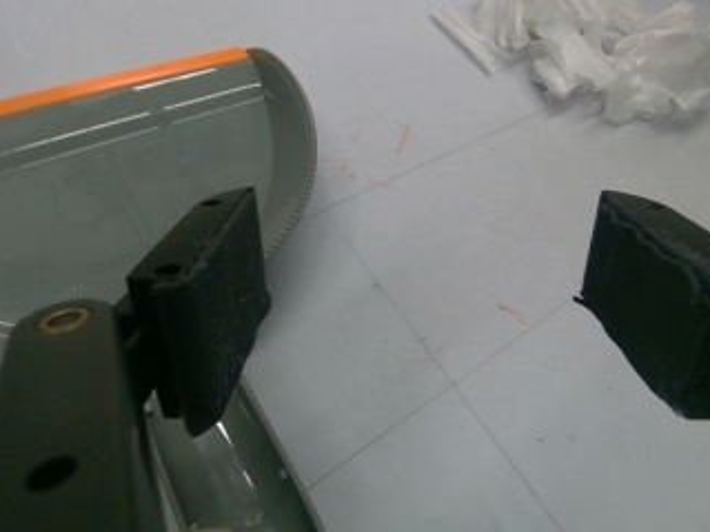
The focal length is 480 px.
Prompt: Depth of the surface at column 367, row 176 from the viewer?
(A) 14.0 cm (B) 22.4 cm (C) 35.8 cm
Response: (B)

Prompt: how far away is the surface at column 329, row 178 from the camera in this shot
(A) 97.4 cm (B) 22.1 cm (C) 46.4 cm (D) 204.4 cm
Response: (B)

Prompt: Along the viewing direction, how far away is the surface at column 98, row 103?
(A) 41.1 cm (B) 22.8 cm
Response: (B)

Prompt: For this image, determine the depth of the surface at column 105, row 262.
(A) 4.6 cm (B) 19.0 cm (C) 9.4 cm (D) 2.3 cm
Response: (B)

